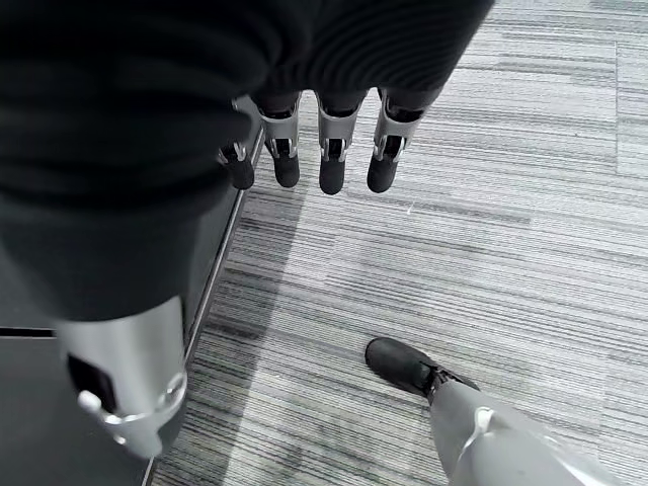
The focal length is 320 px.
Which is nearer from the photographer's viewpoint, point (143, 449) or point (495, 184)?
point (143, 449)

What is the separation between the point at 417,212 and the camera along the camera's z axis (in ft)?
1.949

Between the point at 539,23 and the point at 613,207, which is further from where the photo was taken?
the point at 539,23

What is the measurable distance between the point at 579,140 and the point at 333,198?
44.9 centimetres

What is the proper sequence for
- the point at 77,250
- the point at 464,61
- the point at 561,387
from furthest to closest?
the point at 464,61 > the point at 561,387 > the point at 77,250

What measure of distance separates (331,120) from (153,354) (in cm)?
11.4

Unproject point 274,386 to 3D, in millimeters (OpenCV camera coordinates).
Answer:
(-57, 221, 558)

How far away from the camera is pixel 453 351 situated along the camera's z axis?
524 mm

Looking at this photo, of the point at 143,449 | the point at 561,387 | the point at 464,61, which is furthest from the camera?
the point at 464,61

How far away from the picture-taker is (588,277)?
518 millimetres

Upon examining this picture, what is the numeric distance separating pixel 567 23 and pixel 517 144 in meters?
0.293

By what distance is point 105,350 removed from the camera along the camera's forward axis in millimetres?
66

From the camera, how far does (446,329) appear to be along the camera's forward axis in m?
0.535

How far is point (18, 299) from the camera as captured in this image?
18.8cm

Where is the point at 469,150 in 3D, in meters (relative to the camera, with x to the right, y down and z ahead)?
(0.304, -0.204, 0.608)

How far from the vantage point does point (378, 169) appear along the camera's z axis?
0.539 feet

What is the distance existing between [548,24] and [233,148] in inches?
32.80

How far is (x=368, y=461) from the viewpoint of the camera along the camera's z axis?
506mm

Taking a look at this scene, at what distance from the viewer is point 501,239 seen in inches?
21.91

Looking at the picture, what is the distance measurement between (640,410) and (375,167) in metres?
0.605

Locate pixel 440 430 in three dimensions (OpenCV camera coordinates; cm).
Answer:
(14.3, 18.5, 34.8)

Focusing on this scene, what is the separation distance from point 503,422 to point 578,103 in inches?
24.41
